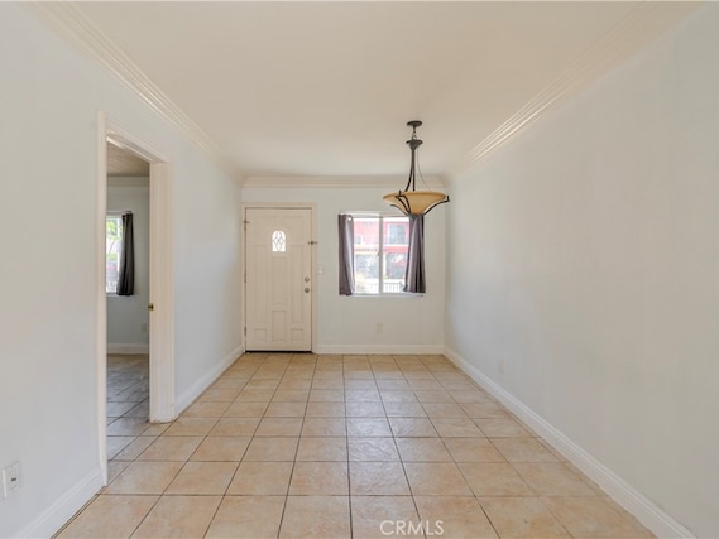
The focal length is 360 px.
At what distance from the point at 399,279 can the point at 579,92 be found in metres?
3.10

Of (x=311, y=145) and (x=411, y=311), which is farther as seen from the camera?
(x=411, y=311)

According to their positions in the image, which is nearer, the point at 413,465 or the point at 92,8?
the point at 92,8

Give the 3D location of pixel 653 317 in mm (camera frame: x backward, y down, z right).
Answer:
(-1710, 221, 1349)

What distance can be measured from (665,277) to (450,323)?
3.07 meters

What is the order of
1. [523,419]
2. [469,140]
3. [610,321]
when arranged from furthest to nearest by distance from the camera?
[469,140] → [523,419] → [610,321]

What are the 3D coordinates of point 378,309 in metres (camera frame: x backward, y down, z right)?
(-4.85, 0.55, 0.25)

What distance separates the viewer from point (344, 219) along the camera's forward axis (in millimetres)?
4757

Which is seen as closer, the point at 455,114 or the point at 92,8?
the point at 92,8

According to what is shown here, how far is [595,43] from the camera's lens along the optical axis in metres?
1.86

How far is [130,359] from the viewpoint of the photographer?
451cm

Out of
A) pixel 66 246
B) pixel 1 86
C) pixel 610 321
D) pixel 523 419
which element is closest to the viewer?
pixel 1 86

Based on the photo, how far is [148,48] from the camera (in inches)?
71.5

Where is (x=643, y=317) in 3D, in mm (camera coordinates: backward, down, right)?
(-1764, 228, 1346)

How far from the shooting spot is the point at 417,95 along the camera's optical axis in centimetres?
240

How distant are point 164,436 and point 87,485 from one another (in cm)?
72

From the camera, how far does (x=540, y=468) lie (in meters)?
2.20

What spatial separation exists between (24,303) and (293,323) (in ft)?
11.6

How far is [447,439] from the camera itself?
2.53 m

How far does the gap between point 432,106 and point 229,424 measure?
281cm

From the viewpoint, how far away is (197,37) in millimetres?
1729

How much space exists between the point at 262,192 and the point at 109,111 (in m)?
2.82

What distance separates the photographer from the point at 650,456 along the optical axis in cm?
174
